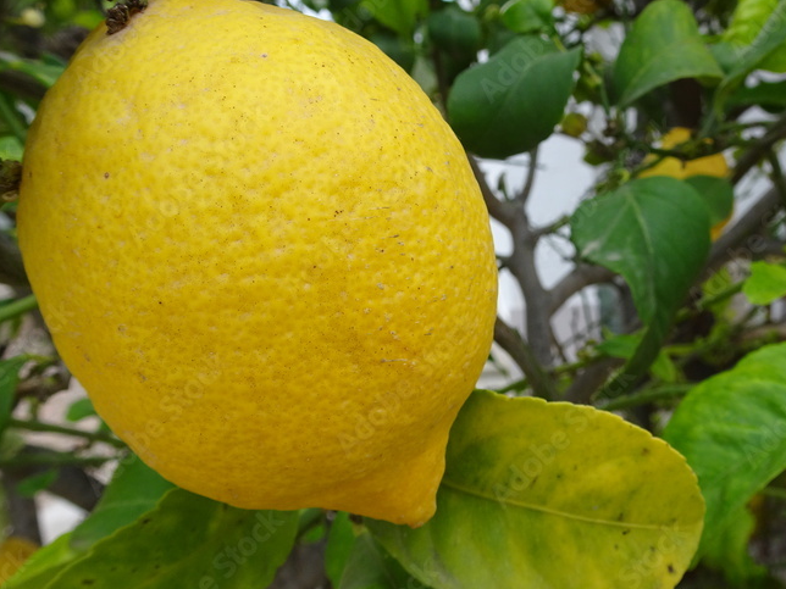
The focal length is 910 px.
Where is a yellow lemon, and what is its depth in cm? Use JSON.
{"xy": [260, 257], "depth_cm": 13.9}
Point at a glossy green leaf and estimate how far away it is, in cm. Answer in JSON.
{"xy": [553, 515], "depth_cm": 17.9}
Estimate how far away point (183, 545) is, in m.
0.188
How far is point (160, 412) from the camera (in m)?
0.147
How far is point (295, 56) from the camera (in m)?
0.148
